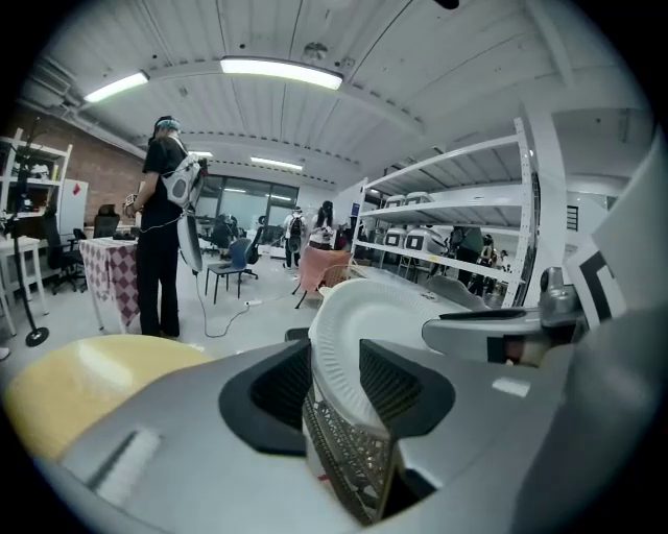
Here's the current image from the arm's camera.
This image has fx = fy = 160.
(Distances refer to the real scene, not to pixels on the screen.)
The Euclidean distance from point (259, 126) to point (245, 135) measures 0.53m.
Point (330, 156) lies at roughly 3.27m from the camera.
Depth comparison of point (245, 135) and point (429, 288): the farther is point (245, 135).
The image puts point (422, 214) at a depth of 1.41m.
